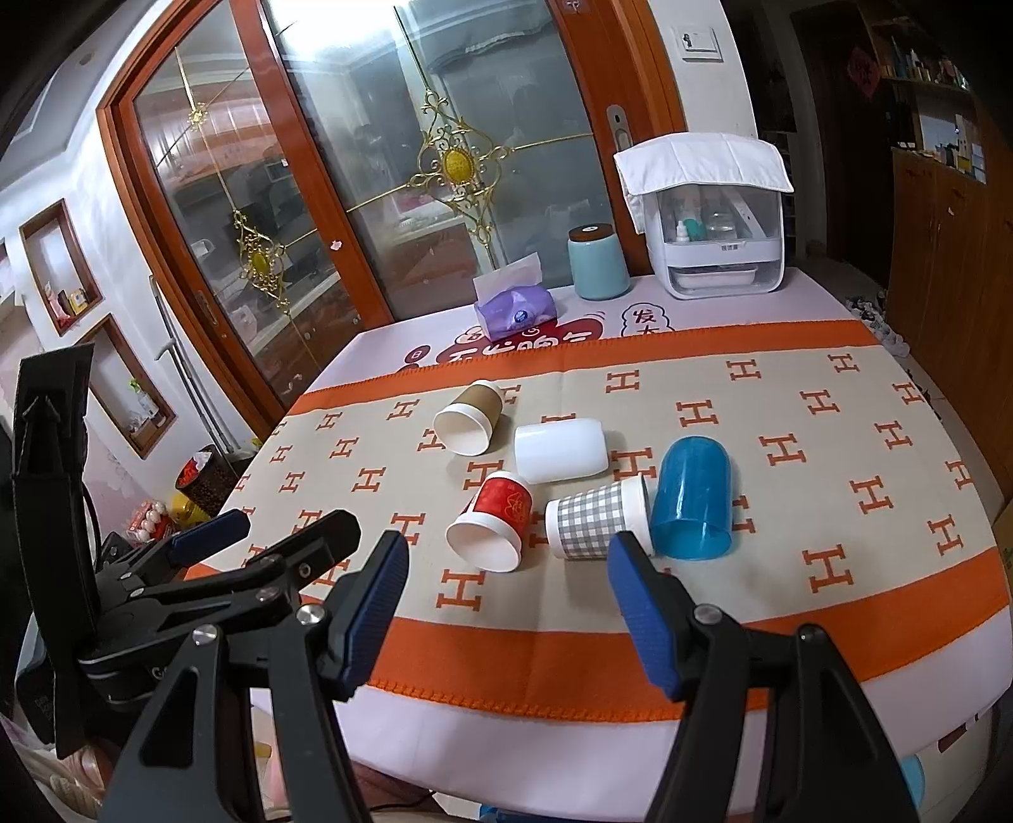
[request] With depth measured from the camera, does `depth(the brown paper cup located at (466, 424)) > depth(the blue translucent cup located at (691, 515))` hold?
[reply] Yes
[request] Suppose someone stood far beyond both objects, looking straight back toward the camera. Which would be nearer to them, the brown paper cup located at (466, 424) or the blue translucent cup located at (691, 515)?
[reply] The brown paper cup
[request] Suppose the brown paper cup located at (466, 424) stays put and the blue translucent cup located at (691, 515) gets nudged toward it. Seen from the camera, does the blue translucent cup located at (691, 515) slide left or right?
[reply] Left
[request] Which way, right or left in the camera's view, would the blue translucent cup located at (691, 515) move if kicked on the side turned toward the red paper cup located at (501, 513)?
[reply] Right
